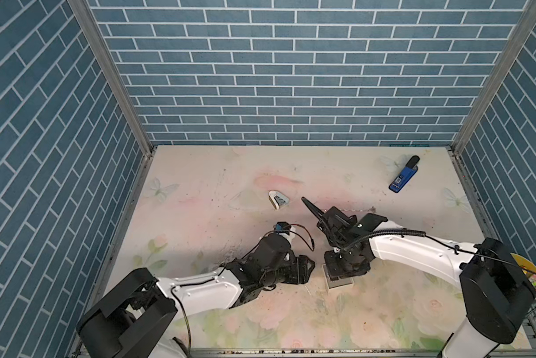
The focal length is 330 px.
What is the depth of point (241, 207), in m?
1.068
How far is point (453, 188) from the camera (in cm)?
113.1
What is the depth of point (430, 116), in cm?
116.9
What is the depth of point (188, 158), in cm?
121.2
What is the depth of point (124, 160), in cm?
112.8
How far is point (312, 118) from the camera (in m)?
1.178
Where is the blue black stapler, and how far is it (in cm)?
(400, 181), 110.2 cm
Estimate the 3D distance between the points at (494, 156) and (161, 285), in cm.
105.8
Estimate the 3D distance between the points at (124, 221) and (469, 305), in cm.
102.0
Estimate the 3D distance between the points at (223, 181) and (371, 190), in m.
0.511
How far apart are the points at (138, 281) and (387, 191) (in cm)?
85.6
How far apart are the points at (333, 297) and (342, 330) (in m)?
0.085
